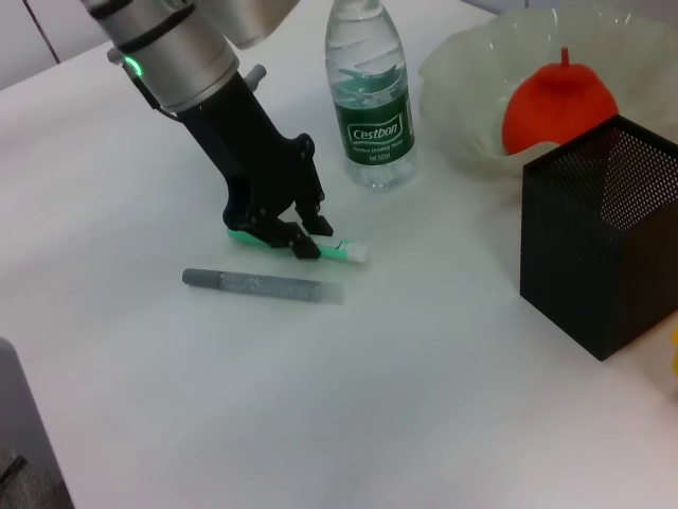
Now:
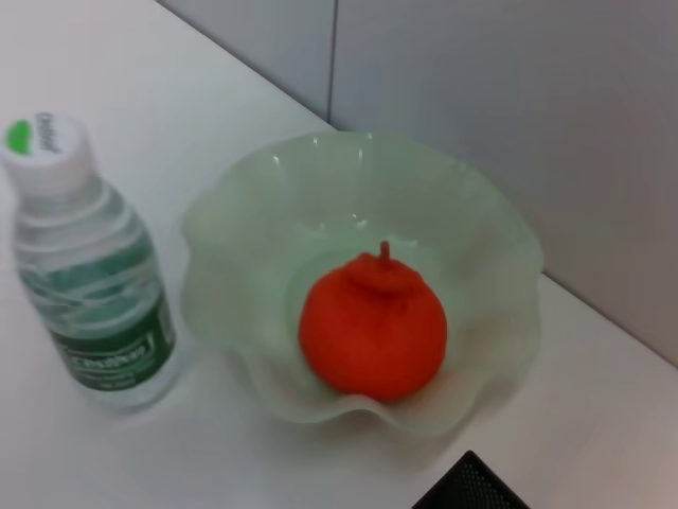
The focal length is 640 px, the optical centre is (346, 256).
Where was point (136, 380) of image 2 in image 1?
[390, 155]
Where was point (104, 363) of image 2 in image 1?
[373, 134]
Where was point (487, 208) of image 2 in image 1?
[656, 40]
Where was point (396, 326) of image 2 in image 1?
[575, 106]
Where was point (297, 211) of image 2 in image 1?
[500, 70]
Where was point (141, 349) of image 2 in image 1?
[395, 126]
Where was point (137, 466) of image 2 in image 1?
[391, 216]
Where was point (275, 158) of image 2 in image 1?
[483, 30]
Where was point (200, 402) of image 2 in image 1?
[432, 185]
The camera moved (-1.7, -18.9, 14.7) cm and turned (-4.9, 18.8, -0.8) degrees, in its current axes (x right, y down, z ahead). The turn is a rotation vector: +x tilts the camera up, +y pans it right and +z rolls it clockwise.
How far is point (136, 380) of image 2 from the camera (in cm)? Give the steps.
In image 1: (390, 155)
Lens distortion: small
Without the rotation = (390, 155) rotated by (4.9, -18.8, 0.8) degrees = (177, 92)
Parallax in y = 92 - 380 = -288 px
Pixels from centre = 92 - 256 = -164 px
Depth = (focal length * move down - pixels from centre * move ahead) / parallax = (640 * (-18.9) - (-164) * 14.7) / (-288) = (-12096 - (-2410.8)) / (-288) = -9685.2 / (-288) = 33.6 cm
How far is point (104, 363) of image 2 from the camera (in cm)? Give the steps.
In image 1: (373, 134)
Lens distortion: small
Without the rotation = (373, 134) rotated by (4.9, -18.8, 0.8) degrees = (158, 68)
Parallax in y = 68 - 363 = -295 px
Pixels from centre = 68 - 256 = -188 px
Depth = (focal length * move down - pixels from centre * move ahead) / parallax = (640 * (-18.9) - (-188) * 14.7) / (-295) = (-12096 - (-2763.6)) / (-295) = -9332.4 / (-295) = 31.6 cm
